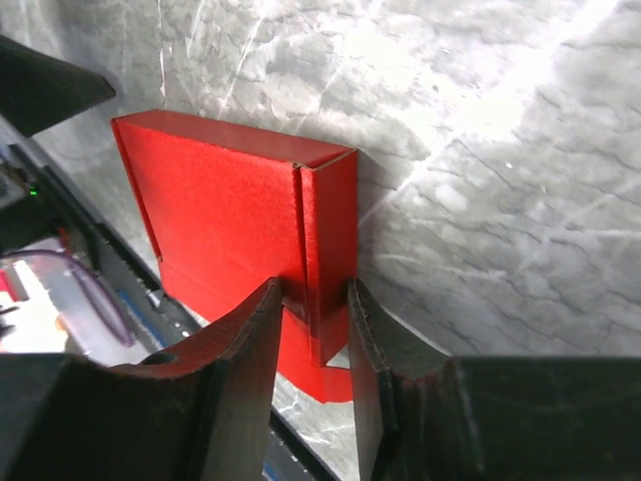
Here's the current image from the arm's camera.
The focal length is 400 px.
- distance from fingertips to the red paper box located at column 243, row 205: 0.04 m
